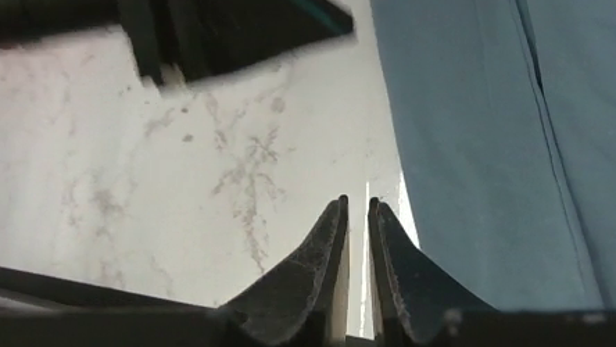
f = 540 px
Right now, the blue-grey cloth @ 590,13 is 265mm from the gripper tips.
